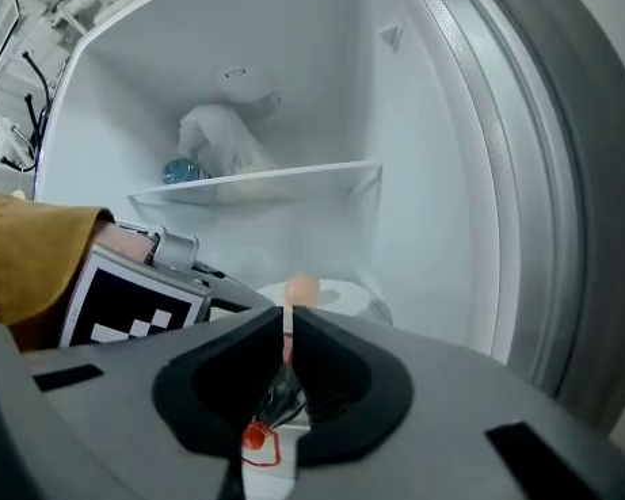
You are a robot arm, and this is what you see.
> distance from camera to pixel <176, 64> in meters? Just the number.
0.20
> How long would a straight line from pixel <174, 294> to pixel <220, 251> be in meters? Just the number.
0.49
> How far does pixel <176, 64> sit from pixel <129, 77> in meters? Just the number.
0.10
